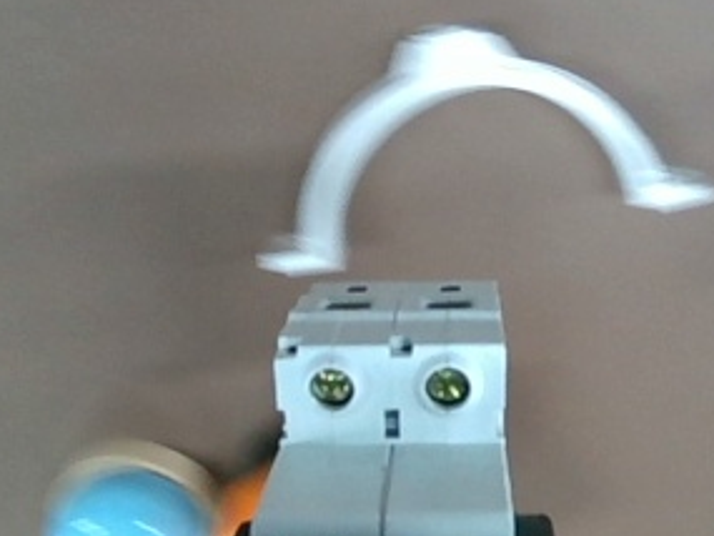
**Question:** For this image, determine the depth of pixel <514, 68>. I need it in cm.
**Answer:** 31.3 cm

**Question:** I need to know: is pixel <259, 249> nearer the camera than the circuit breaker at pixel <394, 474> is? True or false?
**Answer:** false

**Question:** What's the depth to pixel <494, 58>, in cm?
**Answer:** 31.2 cm

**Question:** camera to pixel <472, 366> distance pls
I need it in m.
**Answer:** 0.153 m

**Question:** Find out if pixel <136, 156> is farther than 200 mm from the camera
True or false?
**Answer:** true

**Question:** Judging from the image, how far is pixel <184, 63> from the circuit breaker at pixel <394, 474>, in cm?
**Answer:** 22.2 cm

